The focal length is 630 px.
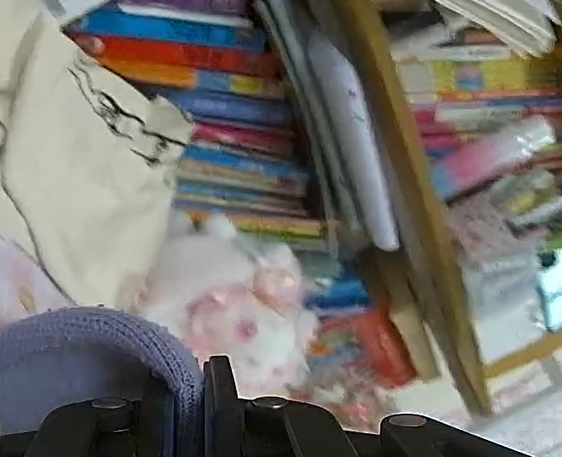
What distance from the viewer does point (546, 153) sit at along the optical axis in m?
0.71

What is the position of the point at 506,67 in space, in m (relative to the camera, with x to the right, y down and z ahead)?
(0.246, -0.170, 0.640)

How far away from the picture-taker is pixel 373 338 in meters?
0.86

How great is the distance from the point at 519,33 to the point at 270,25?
0.21 m

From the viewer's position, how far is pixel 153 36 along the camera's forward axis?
532mm

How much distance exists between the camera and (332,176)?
0.61 meters

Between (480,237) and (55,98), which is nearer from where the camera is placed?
(55,98)

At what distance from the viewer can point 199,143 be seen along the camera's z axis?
1.987 feet

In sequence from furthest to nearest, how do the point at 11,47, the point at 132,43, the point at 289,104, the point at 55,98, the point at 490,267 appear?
1. the point at 490,267
2. the point at 289,104
3. the point at 132,43
4. the point at 55,98
5. the point at 11,47

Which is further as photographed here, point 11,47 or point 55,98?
point 55,98

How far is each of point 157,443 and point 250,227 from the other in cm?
58.9

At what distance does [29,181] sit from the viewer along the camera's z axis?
1.454ft

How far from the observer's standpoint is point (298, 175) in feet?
2.15

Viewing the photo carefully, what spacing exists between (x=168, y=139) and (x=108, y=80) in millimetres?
82

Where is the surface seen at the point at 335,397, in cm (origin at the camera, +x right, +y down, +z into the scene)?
(7.9, 23.4, 85.9)

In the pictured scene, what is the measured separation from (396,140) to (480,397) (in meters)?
0.49

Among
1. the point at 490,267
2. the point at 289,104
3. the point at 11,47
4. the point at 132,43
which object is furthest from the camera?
the point at 490,267

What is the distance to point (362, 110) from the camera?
1.683 ft

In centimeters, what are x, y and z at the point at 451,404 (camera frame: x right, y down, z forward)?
(28.0, 28.2, 97.7)

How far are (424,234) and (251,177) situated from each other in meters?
0.22

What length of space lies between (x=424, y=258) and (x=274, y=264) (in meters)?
0.29

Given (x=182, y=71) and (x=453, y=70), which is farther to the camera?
(x=453, y=70)

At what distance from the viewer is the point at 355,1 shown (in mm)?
481
